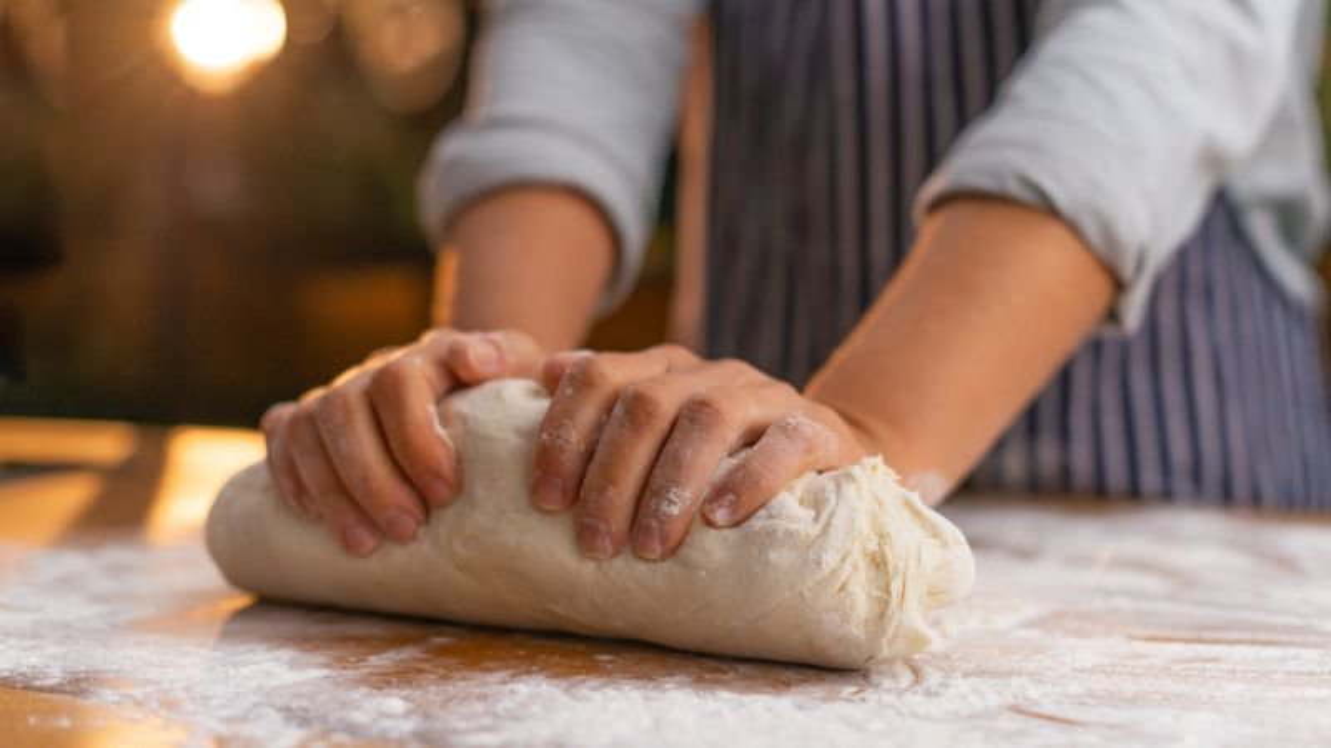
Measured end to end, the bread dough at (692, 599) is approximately 280 millimetres.
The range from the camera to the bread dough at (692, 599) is 729 millimetres.
